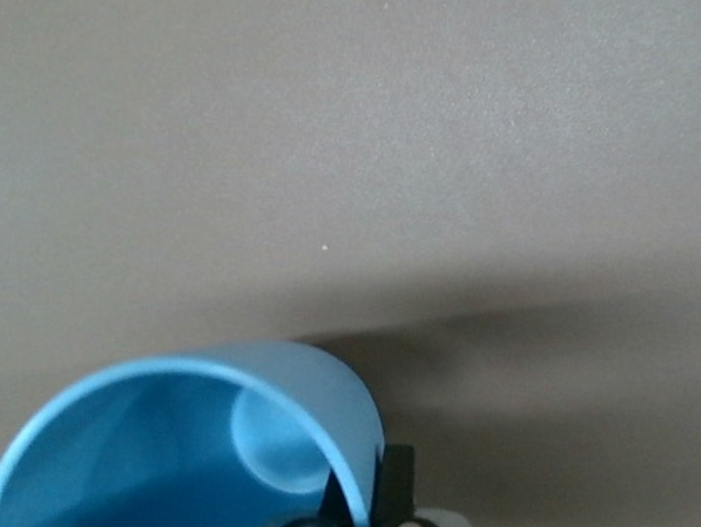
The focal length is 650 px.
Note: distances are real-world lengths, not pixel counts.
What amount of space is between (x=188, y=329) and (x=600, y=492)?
0.146 metres

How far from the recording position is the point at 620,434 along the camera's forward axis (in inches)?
7.93

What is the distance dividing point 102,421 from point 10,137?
0.374 feet

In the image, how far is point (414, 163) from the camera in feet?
0.663

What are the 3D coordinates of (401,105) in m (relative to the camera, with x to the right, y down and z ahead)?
(0.016, -0.050, 0.200)

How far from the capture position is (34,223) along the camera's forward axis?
22.9 cm

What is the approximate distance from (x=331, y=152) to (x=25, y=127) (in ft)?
0.344

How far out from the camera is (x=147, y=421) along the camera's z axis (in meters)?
0.185

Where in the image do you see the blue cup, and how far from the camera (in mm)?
[178,484], 191 mm

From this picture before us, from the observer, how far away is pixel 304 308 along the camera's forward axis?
0.215 meters

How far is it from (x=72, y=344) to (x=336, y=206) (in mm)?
105

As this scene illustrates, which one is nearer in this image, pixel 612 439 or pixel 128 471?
pixel 128 471

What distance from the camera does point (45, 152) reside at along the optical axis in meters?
0.225

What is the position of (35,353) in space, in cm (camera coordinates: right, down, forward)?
(-10.9, 3.1, 23.5)

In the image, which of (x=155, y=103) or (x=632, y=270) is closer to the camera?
(x=632, y=270)

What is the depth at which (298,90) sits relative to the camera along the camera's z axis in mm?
206

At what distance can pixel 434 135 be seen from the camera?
200 mm

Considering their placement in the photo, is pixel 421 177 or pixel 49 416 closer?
pixel 49 416
